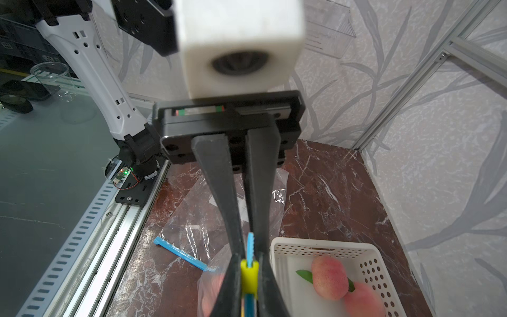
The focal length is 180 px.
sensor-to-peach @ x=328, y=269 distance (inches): 15
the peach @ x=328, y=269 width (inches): 3
